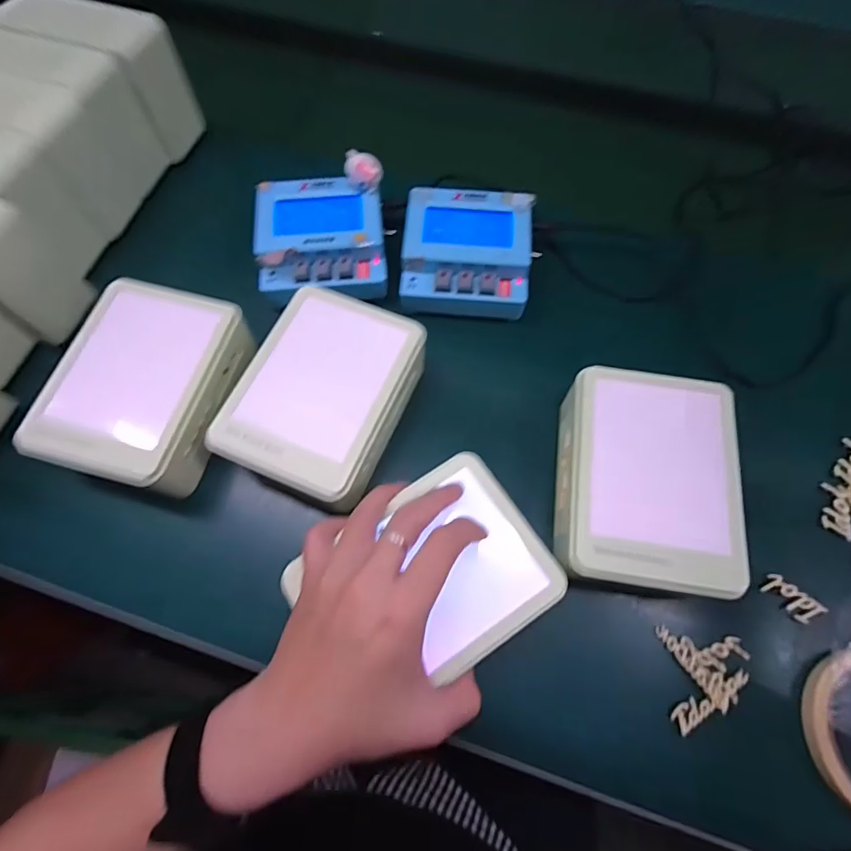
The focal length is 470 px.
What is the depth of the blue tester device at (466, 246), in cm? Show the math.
Edge pixels: (401, 253), (532, 253)
Physical size ≈ 11.1 cm
Size in pixels = 532 − 401 = 131 px
Distance = focal length × physical size ÷ size in pixels = 470 × 11.1 ÷ 131 = 39.8 cm
